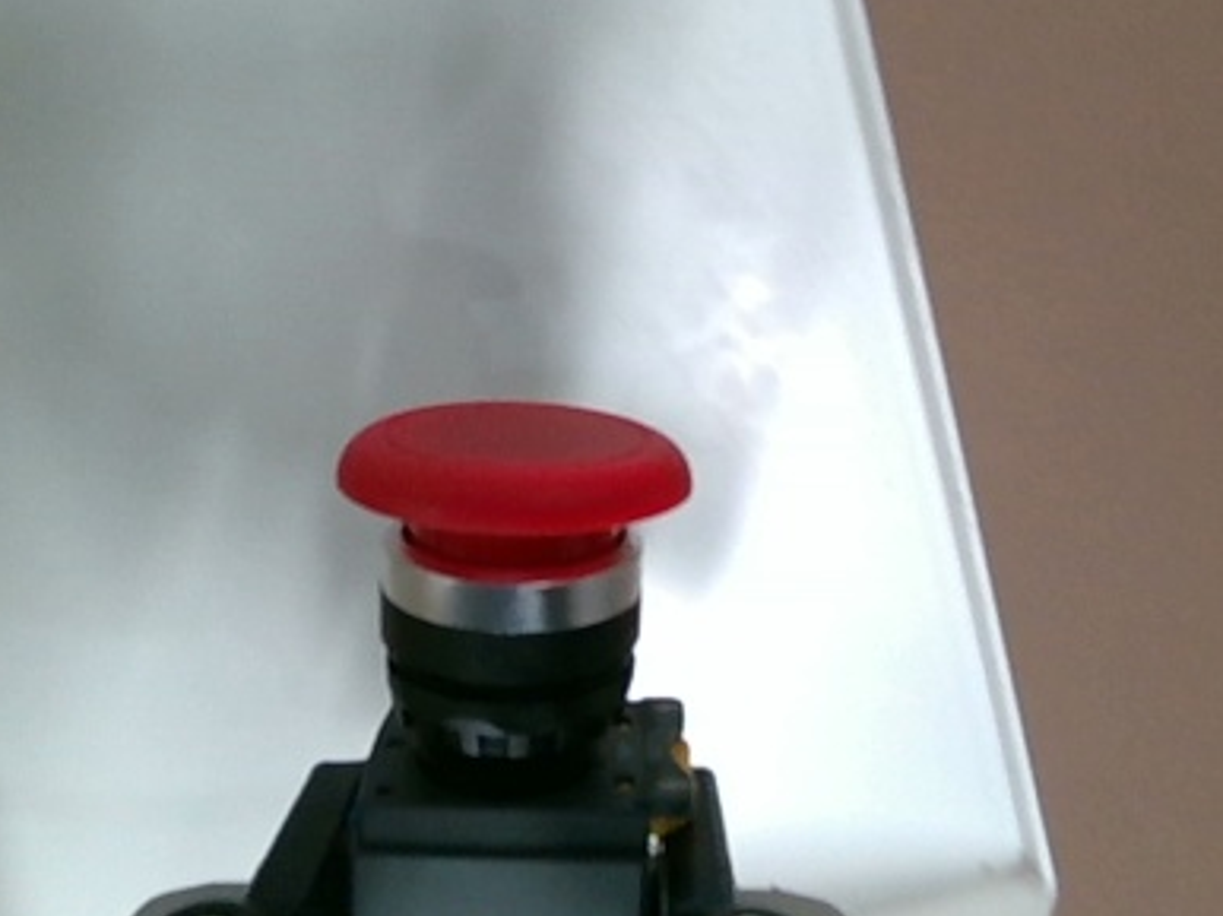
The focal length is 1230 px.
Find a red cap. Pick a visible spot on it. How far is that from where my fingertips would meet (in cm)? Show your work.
Where the fingertips would meet: at (519, 841), depth ≈ 16.4 cm
Red cap: at (524, 486), depth ≈ 13.3 cm
Ahead = object depth − fingertip depth = 13.3 − 16.4 = -3.1 cm
Right of the fingertips ≈ 0.3 cm
Down from the fingertips ≈ -5.0 cm
Distance = √(ahead² + right² + down²) = √((-3.1)² + 0.3² + (-5.0)²) = 5.9 cm
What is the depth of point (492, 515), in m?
0.131
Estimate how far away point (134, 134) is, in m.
0.209
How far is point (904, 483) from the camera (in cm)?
22.5
